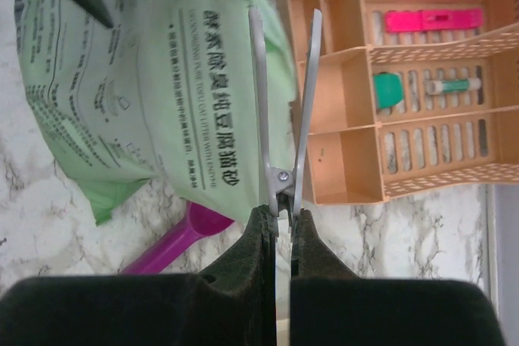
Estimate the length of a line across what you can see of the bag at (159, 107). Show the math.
Actual size: about 18.9 cm
Endpoints: (31, 107), (287, 107)
Apparent size = 287 - 31 = 256 px
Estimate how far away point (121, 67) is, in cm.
22.1
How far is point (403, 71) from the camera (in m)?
0.447
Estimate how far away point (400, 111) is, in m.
0.453
